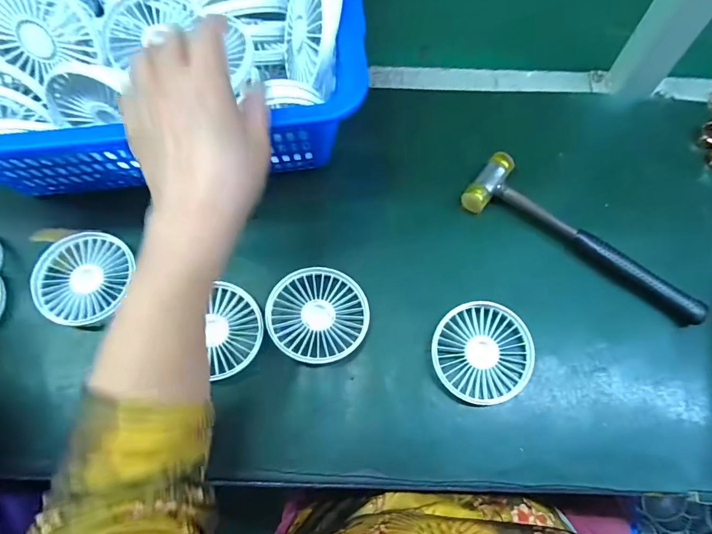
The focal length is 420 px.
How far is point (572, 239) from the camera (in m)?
0.39
